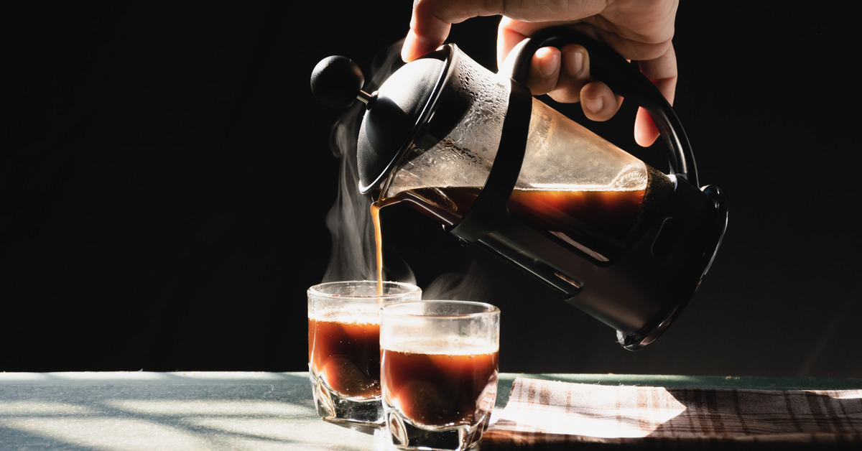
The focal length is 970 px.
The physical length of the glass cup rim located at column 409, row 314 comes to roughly 5.4 centimetres.
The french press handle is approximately 1.7 centimetres in width.
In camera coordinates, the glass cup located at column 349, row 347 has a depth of 47.8 centimetres.
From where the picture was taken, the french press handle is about 48.6 centimetres away.
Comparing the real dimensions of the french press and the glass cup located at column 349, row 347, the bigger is the french press.
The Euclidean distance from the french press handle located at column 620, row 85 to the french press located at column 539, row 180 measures 8.9 centimetres.
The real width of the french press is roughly 10.3 centimetres.
